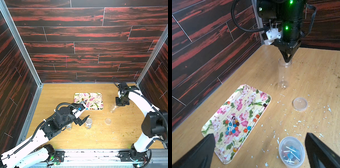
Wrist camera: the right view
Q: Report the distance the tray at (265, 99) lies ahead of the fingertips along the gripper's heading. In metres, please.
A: 0.311 m
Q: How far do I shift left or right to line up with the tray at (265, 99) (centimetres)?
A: Right: 3.6 cm
